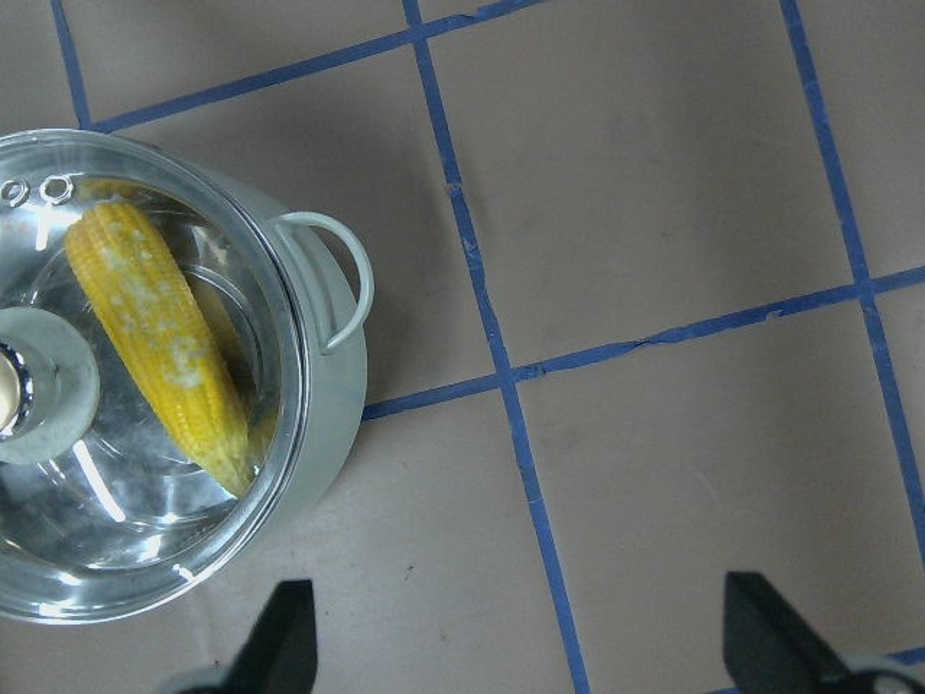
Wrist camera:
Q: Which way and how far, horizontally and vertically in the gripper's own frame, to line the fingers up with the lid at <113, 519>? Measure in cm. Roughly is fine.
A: To center the lid at <113, 519> on the tool axis, the gripper moves 22 centimeters left and 7 centimeters down.
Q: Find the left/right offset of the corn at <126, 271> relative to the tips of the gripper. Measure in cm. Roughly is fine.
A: Centering the tool tip on the corn at <126, 271> calls for a sideways translation of 20 centimeters left.
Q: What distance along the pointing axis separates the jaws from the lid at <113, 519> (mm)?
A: Ignoring sideways offset, the lid at <113, 519> is ahead of the fingertips along the approach axis by 234 millimeters.
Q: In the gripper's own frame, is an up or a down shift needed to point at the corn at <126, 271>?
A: In the tool frame, the vertical direction toward the corn at <126, 271> is up.
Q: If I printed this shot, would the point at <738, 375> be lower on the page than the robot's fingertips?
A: No.
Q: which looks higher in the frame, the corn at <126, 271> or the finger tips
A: The corn at <126, 271> is higher in the frame.
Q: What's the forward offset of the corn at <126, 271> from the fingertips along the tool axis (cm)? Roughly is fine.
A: Measured along the approach axis, the fingertips are short of the corn at <126, 271> by 22 centimeters.
